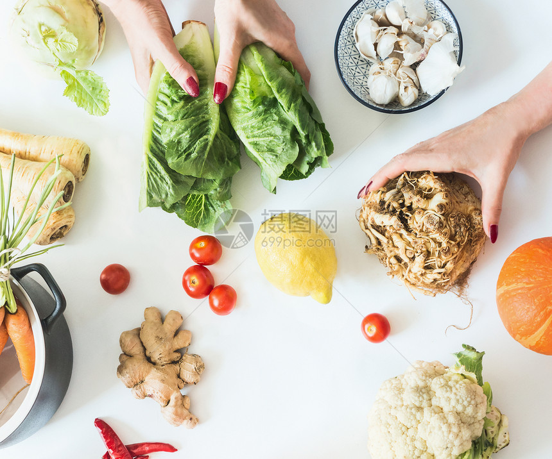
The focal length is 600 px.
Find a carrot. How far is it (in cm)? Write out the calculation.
Location: (22, 340)
Edge pixels: (17, 302), (30, 383)
Apparent size = √((30 - 17)² + (383 - 302)²) = 82 px
True size ≈ 8.3 cm
Distance = focal length × true size / apparent size = 600 × 8.3 / 82 = 60.7 cm
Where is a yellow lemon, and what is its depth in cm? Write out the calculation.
Location: (296, 256)
Edge pixels: (266, 220), (331, 298)
Apparent size = √((331 - 266)² + (298 - 220)²) = 102 px
True size ≈ 10.7 cm
Distance = focal length × true size / apparent size = 600 × 10.7 / 102 = 62.9 cm
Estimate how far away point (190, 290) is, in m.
0.672
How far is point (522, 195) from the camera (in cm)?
66.8
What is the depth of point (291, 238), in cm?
62.7
